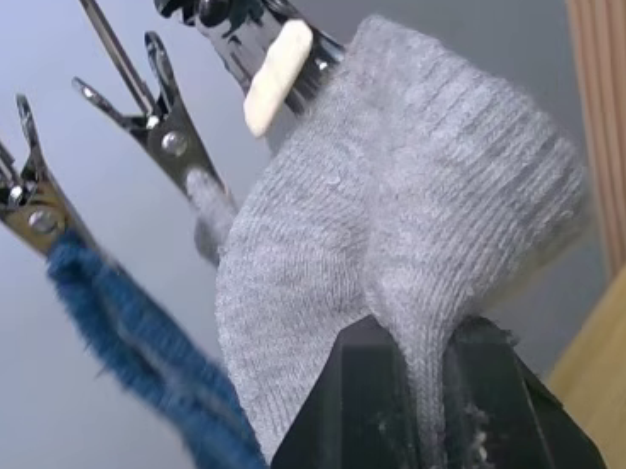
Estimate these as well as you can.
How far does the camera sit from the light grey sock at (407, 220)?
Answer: It's roughly 0.094 m from the lens.
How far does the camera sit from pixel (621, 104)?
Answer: It's roughly 0.370 m from the lens.
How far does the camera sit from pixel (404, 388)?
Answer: It's roughly 0.077 m from the lens.
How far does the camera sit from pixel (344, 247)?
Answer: It's roughly 0.107 m from the lens.
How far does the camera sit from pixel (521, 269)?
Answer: It's roughly 0.091 m from the lens.
